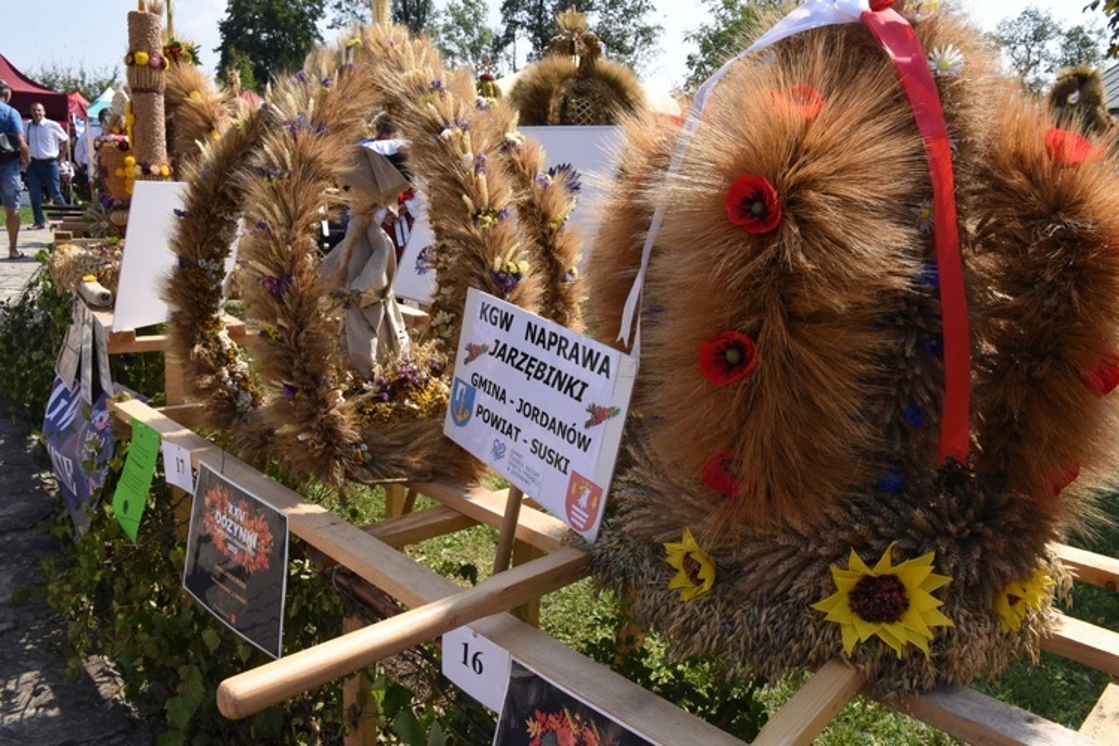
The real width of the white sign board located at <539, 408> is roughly 1.1 ft.
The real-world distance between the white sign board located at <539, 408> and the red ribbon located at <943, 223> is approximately 2.6 ft.
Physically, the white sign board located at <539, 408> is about 1.5 ft in length.
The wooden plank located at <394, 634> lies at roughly 6.4 ft from the camera.
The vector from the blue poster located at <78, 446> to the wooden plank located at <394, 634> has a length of 7.3 ft.
